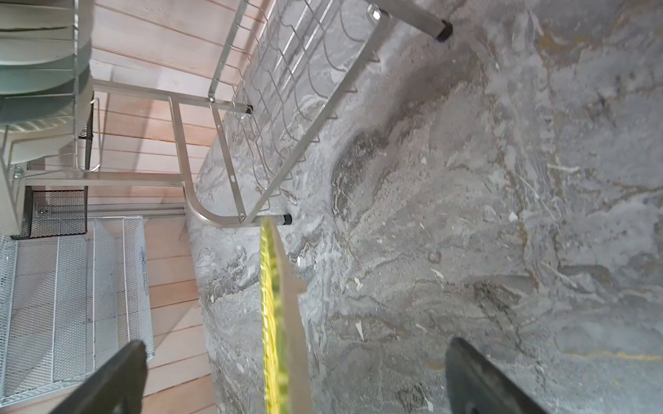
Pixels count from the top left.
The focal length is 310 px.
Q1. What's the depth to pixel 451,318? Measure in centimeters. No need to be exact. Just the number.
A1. 30

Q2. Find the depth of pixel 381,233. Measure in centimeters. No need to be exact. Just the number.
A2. 35

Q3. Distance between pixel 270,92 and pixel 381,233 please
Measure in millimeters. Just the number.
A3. 318

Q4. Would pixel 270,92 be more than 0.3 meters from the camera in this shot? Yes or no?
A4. Yes

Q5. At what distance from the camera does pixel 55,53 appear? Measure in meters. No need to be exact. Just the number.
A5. 0.20

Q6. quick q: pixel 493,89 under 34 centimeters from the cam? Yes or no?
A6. Yes

